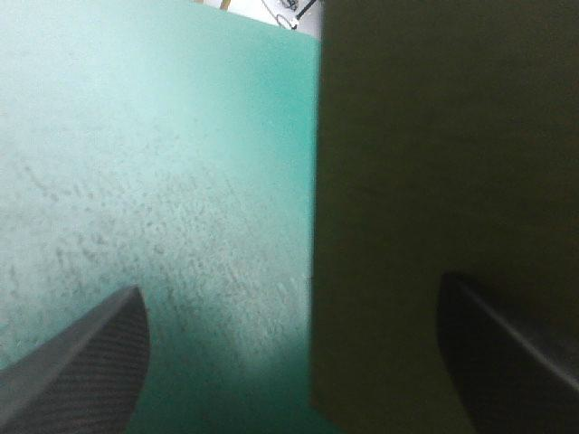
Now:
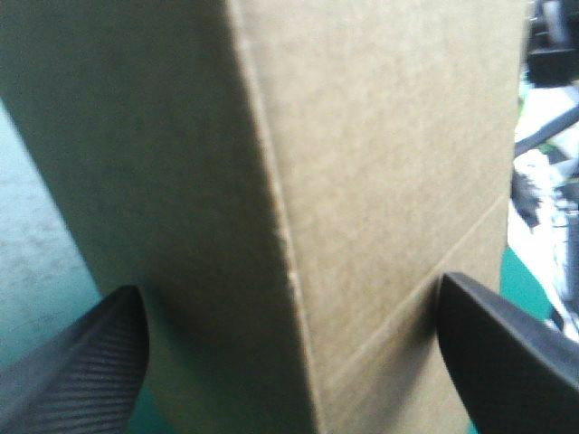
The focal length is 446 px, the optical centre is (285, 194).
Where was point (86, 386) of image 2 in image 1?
on the gripper
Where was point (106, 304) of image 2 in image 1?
on the gripper
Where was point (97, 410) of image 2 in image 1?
on the gripper
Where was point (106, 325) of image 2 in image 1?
on the gripper
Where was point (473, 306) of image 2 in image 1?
on the gripper
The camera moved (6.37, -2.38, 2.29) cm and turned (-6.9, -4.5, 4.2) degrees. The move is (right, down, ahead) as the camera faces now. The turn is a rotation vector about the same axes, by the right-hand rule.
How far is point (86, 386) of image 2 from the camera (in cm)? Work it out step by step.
Match in image 1: it moves with the camera, so can't triangulate
Depth ≈ 8.8 cm
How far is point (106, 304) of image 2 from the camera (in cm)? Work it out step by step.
Match in image 1: it moves with the camera, so can't triangulate
Depth ≈ 10.4 cm
